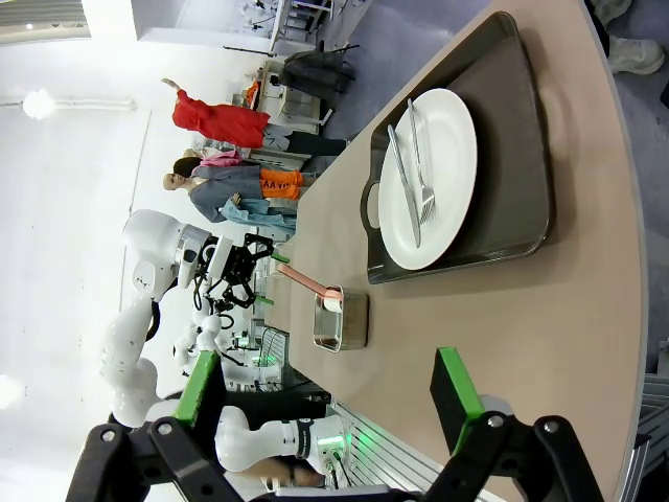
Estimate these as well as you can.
### Work out whether the spot at pixel column 364, row 52 or the spot at pixel column 363, row 260 is the more distant one. Answer in a sentence.
Of the spot at pixel column 364, row 52 and the spot at pixel column 363, row 260, the one with the larger depth is the spot at pixel column 364, row 52.

### Checking: how far is the spot at pixel column 551, row 361 from my camera right now (centimetres)? Answer in a sentence.
The estimated depth of the spot at pixel column 551, row 361 from the camera is 30.2cm.

### What is the depth separation between the spot at pixel column 603, row 416 and the spot at pixel column 50, row 127, the farther of the two (centimetres)? Answer in a sentence.
The difference in camera distance, the spot at pixel column 50, row 127 minus the spot at pixel column 603, row 416, is 362.0cm.

### How far does the camera sit from the spot at pixel column 316, row 55 (centimetres)? Answer in a sentence.
The depth of the spot at pixel column 316, row 55 is 375.1cm.

### Guess how far the spot at pixel column 444, row 333 is from the lens. Use centimetres. Answer in a sentence.
The depth of the spot at pixel column 444, row 333 is 46.9cm.

